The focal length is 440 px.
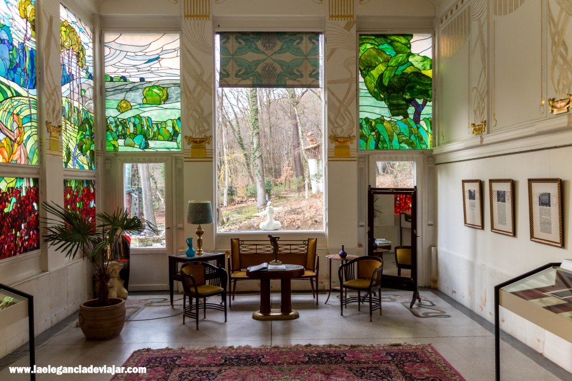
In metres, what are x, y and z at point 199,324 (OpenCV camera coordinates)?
(-1.28, 1.98, 6.51)

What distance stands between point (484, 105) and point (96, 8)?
7200 mm

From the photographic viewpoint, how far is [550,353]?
499 cm

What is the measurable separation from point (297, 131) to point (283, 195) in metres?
1.33

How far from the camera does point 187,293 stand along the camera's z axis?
6488mm

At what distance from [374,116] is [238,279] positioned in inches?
165

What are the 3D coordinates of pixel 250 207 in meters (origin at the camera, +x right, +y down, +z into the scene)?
(-0.72, 0.34, 8.91)

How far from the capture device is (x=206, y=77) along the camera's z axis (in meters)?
8.48

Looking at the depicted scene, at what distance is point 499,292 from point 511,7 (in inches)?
152

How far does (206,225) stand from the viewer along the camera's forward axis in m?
8.48

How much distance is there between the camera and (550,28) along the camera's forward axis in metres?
5.02

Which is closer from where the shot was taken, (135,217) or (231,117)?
(135,217)

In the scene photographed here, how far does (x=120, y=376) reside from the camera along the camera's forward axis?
4.69 meters

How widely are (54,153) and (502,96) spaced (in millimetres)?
6515

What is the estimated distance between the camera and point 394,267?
298 inches

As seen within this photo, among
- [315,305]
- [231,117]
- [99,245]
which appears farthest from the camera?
[231,117]

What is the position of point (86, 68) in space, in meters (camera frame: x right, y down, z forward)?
(-3.69, -2.27, 8.15)

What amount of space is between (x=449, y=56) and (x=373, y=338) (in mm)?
5286

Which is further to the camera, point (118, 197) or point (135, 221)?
point (118, 197)

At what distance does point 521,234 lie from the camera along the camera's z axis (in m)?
5.66

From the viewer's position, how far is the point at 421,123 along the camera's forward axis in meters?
8.83

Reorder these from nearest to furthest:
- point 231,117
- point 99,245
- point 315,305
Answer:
point 99,245 < point 315,305 < point 231,117
